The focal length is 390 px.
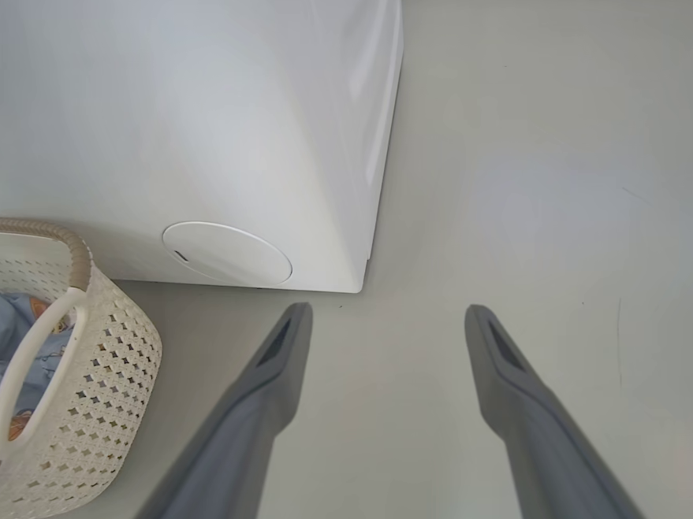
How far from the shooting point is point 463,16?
0.592 m

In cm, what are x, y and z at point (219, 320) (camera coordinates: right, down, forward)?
(-12.9, 6.3, 40.8)

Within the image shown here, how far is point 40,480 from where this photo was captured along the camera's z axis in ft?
0.845

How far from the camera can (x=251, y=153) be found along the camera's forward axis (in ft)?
0.719

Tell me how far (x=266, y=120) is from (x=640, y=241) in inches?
14.49

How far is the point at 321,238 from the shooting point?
289 millimetres

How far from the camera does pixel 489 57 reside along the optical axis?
529mm

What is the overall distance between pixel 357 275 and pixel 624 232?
271 mm

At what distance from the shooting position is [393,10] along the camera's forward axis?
436mm

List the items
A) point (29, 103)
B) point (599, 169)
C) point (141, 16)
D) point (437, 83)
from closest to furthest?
point (141, 16), point (29, 103), point (599, 169), point (437, 83)

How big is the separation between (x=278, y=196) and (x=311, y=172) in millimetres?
35

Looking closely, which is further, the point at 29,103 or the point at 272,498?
the point at 272,498

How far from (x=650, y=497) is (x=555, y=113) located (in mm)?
409

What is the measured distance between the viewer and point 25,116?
221 mm

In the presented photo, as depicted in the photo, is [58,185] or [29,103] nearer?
[29,103]

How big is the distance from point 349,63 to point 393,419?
279 millimetres

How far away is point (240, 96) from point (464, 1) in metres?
0.612

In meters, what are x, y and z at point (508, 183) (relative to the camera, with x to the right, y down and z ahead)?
(0.183, -0.085, 0.417)

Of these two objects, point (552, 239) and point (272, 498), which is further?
point (552, 239)

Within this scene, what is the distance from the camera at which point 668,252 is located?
34.0 centimetres

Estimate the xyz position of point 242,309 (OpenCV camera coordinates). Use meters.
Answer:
(-0.105, 0.052, 0.408)

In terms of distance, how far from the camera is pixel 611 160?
15.92 inches

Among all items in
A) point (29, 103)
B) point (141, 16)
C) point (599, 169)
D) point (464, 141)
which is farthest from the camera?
point (464, 141)
